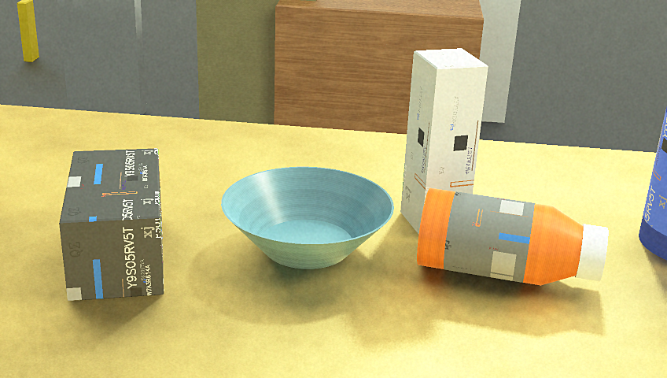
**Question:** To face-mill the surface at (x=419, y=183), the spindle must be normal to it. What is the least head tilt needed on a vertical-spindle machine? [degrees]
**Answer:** 90°.

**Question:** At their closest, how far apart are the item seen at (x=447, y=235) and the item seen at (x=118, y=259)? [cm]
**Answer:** 13.8cm.

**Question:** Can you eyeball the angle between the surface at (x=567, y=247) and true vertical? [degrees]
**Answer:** 27°.

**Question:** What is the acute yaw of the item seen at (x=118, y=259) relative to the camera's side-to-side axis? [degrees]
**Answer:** 79°.

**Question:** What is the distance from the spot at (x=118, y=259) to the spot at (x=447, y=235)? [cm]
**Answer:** 17.6cm.

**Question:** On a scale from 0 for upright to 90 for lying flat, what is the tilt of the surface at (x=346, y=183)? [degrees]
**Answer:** 39°.

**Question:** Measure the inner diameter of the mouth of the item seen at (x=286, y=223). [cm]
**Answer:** 9.8cm.

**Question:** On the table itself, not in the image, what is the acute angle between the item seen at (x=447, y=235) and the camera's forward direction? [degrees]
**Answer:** 76°.

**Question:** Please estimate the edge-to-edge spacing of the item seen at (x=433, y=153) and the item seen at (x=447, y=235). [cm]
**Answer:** 0.6cm.

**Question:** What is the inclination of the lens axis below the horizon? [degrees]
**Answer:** 26°.

